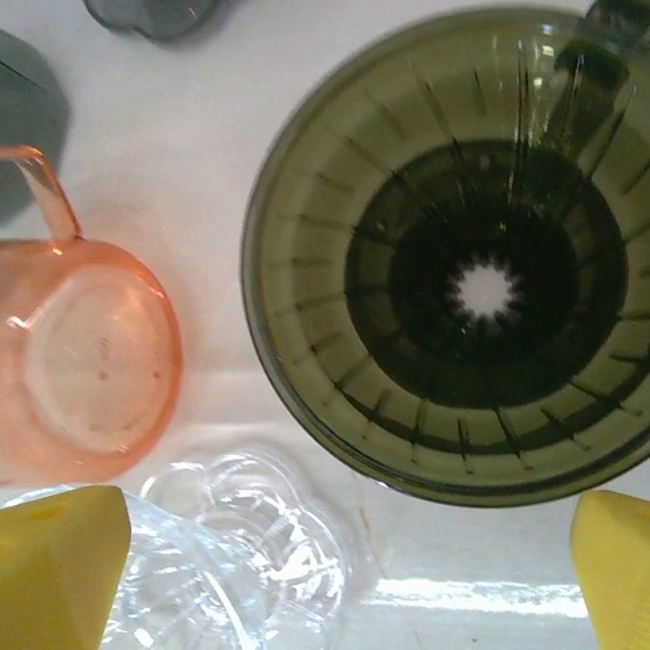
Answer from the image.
Would light from a torch held at the dark green dripper at x=501, y=249 have to travel right or left across the picture to reach the orange dripper at x=76, y=358?
Answer:
Left.
If something is placed just right of the orange dripper at x=76, y=358 in the picture, is it on the side of the orange dripper at x=76, y=358 that faces the dark green dripper at x=501, y=249?
Answer:
Yes.
A caption banner slides in from one edge of the photo. From which edge, top or bottom, must it come to cover the dark green dripper at x=501, y=249 before the orange dripper at x=76, y=358?
Answer:
Top.
